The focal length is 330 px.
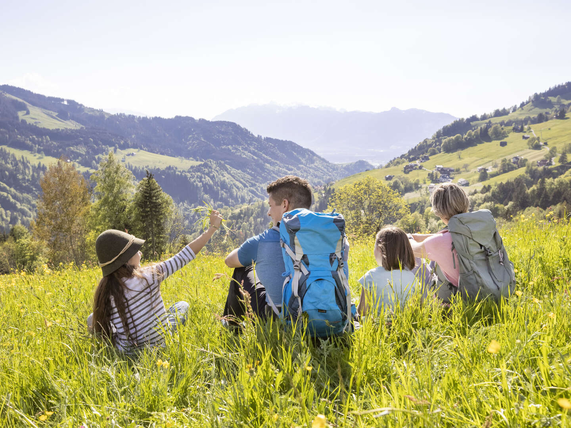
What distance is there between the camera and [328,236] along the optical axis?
9.78ft

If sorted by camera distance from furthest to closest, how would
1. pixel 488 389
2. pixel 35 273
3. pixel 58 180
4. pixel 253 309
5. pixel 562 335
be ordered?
pixel 58 180 > pixel 35 273 > pixel 253 309 > pixel 562 335 > pixel 488 389

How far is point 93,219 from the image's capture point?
38.9m

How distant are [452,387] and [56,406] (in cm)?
247

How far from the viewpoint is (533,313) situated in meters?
2.64

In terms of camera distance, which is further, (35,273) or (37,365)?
(35,273)

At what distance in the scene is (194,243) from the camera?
3.94m

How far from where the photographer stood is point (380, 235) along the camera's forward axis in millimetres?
3920

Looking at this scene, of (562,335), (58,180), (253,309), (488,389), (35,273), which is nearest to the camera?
(488,389)

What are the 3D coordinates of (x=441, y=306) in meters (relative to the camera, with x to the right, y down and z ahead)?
(1.53, 0.91, 3.22)

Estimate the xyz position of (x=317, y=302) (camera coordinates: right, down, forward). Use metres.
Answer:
(0.27, 0.76, 2.81)

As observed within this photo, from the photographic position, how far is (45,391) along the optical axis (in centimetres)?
236

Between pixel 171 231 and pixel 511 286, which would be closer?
pixel 511 286

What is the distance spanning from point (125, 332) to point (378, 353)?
8.39ft

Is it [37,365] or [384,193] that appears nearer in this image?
[37,365]

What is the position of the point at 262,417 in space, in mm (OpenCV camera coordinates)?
(-126, 1108, 1785)

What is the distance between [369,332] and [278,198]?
2.15 meters

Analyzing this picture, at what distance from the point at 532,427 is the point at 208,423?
61.2 inches

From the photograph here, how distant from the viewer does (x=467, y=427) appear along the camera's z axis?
1.49m

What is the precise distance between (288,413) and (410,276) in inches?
99.6

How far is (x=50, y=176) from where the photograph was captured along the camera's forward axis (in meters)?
36.4

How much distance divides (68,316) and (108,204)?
3943cm

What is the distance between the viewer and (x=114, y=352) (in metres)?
2.87
